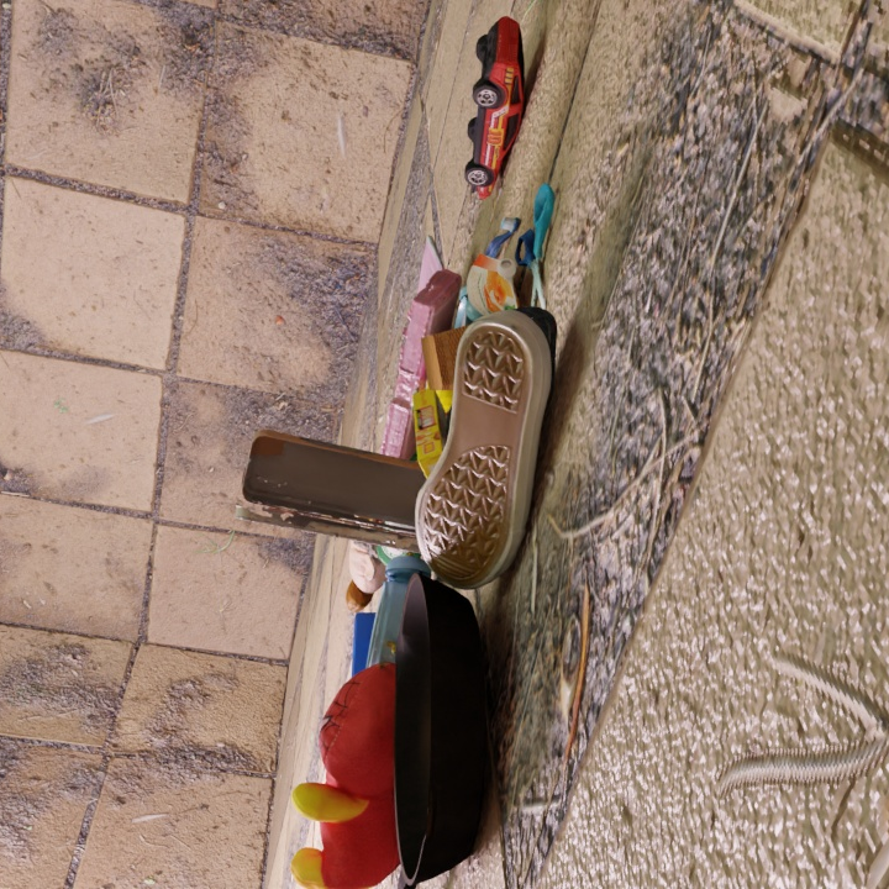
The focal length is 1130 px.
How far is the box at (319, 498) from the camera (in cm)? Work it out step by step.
Opposite edges: (243, 473), (414, 505)
Actual size across the line of sight ≈ 17.4 cm
Size in the image = √((414 − 243)² + (505 − 473)²) = 174 px
Depth = focal length × actual size / size in the image = 1130 × 17.4 / 174 = 113.0 cm
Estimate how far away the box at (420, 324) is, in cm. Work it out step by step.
Opposite edges: (437, 252), (387, 456)
Actual size across the line of sight ≈ 24.6 cm
Size in the image = √((437 − 387)² + (456 − 252)²) = 210 px
Depth = focal length × actual size / size in the image = 1130 × 24.6 / 210 = 132.4 cm
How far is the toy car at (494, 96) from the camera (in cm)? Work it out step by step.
Opposite edges: (506, 16), (486, 197)
Actual size across the line of sight ≈ 19.1 cm
Size in the image = √((506 − 486)² + (197 − 16)²) = 182 px
Depth = focal length × actual size / size in the image = 1130 × 19.1 / 182 = 118.6 cm
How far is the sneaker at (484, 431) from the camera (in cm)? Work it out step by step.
Opposite edges: (511, 309), (456, 588)
Actual size across the line of sight ≈ 21.0 cm
Size in the image = √((511 − 456)² + (588 − 309)²) = 284 px
Depth = focal length × actual size / size in the image = 1130 × 21.0 / 284 = 83.6 cm
